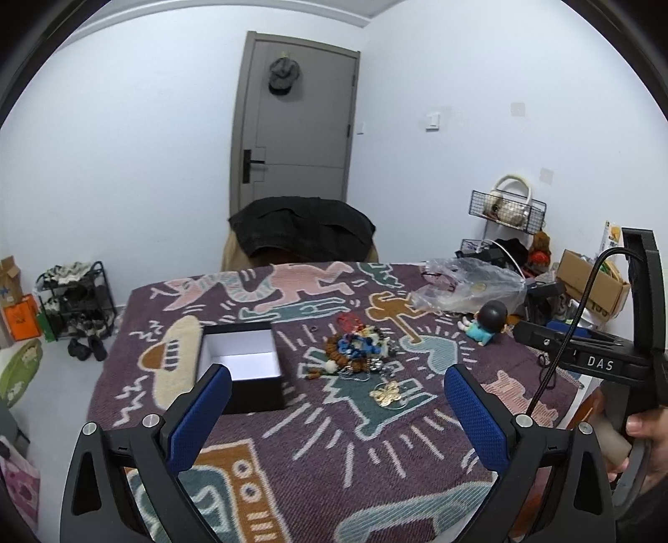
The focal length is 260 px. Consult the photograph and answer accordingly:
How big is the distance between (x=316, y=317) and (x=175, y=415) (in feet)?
1.390

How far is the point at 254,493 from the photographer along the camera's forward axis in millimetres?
186

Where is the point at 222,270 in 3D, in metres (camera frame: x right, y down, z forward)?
(-0.364, -0.064, 0.765)

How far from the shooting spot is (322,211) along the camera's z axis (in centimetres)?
84.9

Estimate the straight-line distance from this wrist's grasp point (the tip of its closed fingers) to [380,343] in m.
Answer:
0.268

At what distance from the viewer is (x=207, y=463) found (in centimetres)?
20.4

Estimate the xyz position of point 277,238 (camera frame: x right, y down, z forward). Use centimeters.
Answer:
(-17.8, -15.7, 74.9)

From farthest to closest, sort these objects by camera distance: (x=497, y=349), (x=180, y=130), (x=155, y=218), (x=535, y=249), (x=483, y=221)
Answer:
(x=155, y=218) > (x=180, y=130) > (x=483, y=221) > (x=535, y=249) > (x=497, y=349)

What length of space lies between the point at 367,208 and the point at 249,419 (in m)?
1.634

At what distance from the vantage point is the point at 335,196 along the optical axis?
1906 millimetres

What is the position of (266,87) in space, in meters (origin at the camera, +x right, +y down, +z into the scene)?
(-0.470, -1.362, 1.279)

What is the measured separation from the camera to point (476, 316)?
0.443m

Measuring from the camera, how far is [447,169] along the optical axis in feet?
3.407

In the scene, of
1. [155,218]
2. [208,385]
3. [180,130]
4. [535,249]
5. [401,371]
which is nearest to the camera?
[208,385]

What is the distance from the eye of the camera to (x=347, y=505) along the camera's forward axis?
187 millimetres

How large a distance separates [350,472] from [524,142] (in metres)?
1.111

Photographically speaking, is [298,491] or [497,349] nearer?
[298,491]

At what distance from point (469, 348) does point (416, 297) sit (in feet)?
0.525

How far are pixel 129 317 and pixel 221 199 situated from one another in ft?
4.494

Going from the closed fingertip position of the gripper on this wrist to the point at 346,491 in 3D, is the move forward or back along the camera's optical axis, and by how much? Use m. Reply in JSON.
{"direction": "forward", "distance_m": 0.071}

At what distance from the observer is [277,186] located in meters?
1.670

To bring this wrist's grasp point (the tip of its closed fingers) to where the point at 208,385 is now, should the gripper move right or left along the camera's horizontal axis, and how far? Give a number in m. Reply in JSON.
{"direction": "left", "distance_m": 0.051}

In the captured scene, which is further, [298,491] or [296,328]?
[296,328]

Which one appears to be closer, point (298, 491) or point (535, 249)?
point (298, 491)

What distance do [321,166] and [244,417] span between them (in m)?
1.820

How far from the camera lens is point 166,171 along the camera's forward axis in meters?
1.268

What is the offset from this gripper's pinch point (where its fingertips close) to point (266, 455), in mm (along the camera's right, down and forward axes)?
(-75, 144, 100)
